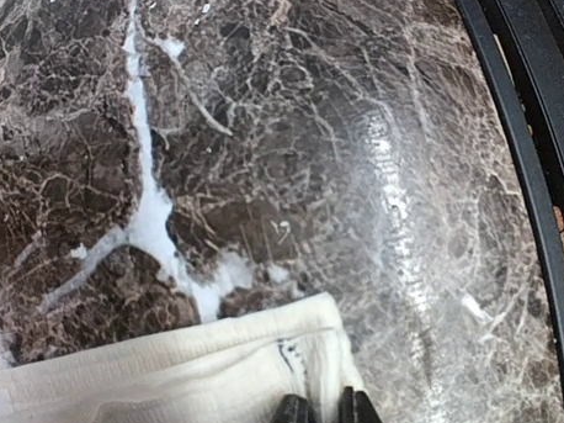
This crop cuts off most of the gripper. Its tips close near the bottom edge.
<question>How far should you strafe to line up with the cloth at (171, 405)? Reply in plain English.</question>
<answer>1.6 in to the left to line up with the cloth at (171, 405).</answer>
